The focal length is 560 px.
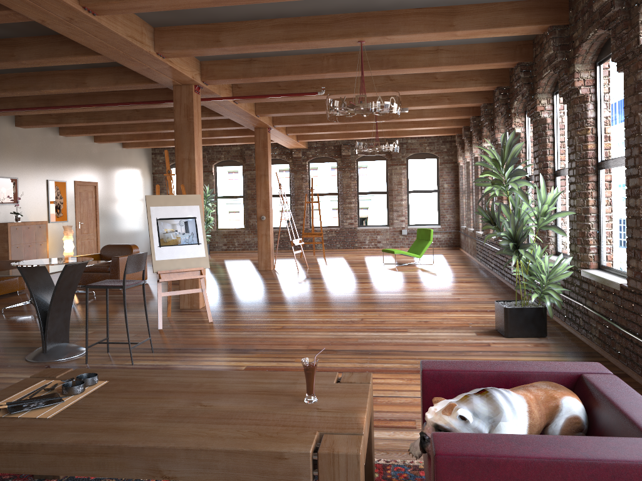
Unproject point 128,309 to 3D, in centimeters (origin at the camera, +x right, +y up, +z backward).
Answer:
(-269, -132, -775)

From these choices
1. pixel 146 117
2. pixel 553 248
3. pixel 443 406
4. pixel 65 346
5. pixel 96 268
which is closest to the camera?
pixel 443 406

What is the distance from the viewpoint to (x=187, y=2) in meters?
4.67

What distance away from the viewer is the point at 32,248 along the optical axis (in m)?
11.0

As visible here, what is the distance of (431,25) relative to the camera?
5.70 metres

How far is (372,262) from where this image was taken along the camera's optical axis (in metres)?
13.0

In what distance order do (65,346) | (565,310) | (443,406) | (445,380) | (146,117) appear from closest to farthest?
1. (443,406)
2. (445,380)
3. (65,346)
4. (565,310)
5. (146,117)

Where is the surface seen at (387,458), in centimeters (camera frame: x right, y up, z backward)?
(36, -133, -303)

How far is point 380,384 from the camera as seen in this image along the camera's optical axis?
14.0 ft

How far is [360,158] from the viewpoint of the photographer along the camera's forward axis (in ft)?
54.6

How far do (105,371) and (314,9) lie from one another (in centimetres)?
417

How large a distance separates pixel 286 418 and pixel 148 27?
5.01 metres

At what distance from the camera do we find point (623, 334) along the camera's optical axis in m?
4.46

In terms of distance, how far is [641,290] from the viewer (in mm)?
4144

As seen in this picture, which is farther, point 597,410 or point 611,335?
point 611,335

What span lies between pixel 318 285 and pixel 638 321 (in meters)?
5.96

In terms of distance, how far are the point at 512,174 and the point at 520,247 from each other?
0.73 meters

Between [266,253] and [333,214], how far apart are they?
513 centimetres

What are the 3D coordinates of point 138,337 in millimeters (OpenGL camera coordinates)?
(-1993, -1336, -6058)

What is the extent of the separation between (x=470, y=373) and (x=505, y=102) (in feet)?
21.9

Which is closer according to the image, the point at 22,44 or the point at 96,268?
the point at 22,44

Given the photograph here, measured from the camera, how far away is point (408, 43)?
22.9 ft

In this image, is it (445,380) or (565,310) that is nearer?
(445,380)
